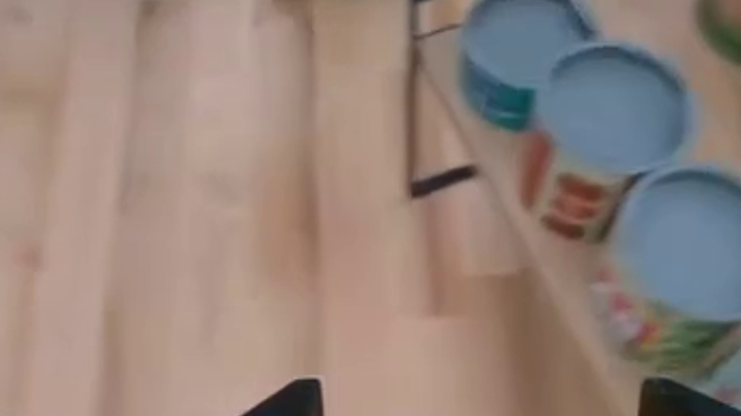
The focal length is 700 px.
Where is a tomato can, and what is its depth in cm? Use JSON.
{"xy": [614, 100], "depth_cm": 27.9}
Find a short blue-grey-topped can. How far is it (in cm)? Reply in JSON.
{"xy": [528, 22], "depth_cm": 32.4}
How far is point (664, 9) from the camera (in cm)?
36.8
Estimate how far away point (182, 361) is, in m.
0.44
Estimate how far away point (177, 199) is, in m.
0.48
